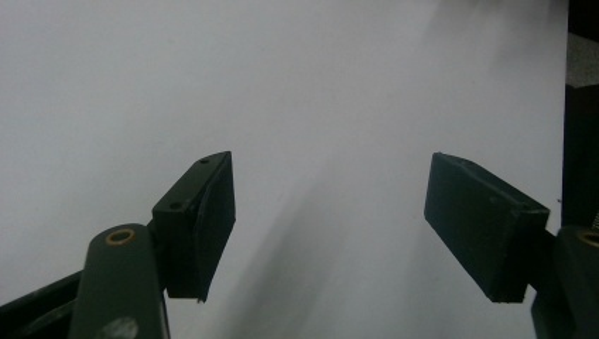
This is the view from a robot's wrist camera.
The real-world distance between the surface at (x=277, y=201) and the surface at (x=163, y=137) is approximately 0.071 m.
Measured from the camera, the surface at (x=277, y=201) is 0.150 m away.
The range from the camera to the surface at (x=496, y=150) is 0.177 m.
Comparing the surface at (x=339, y=286) with the surface at (x=346, y=21), the object at greater depth is the surface at (x=346, y=21).
Between the surface at (x=61, y=146) and the surface at (x=327, y=247), the distance is 0.144 m.
